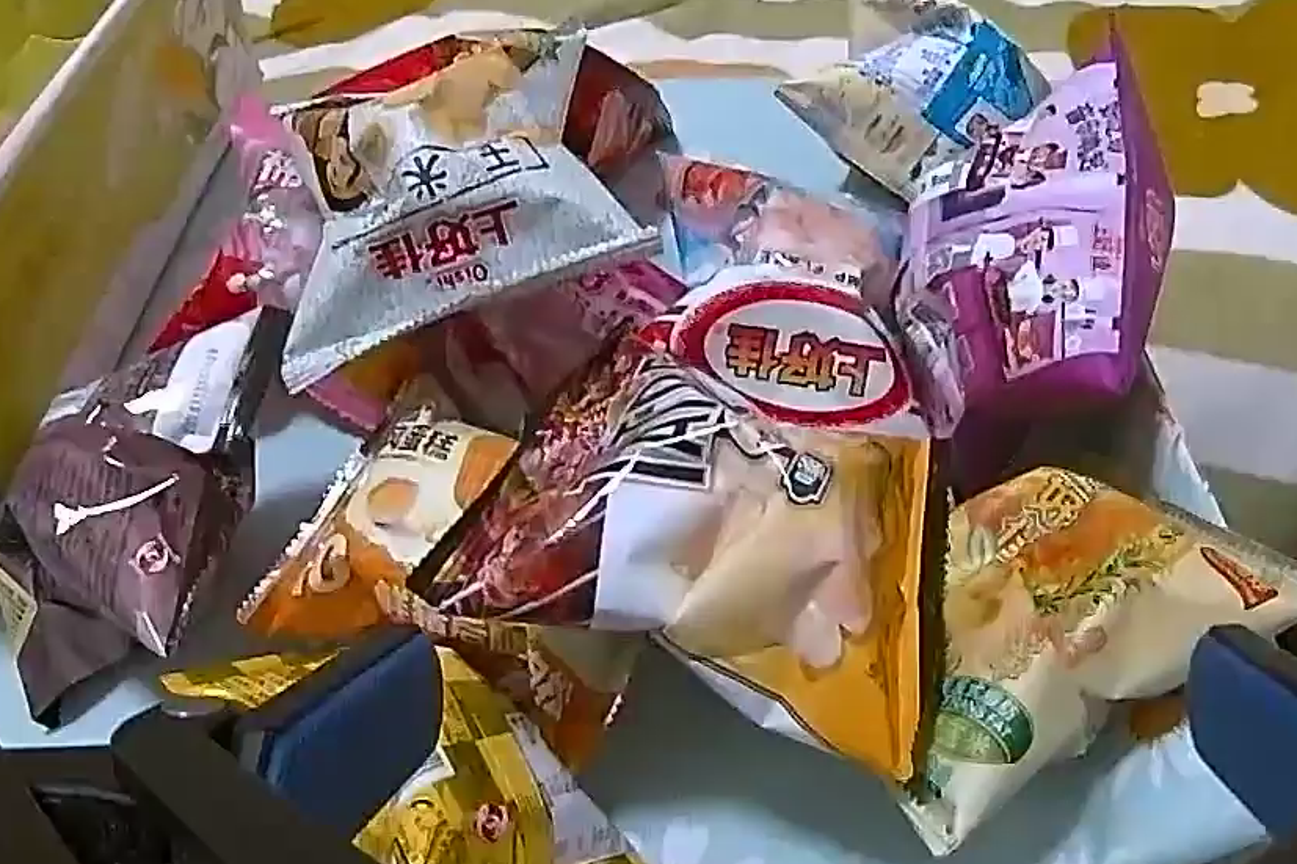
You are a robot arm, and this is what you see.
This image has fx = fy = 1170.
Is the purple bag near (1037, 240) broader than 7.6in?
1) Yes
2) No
2

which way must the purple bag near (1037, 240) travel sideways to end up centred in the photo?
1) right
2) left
2

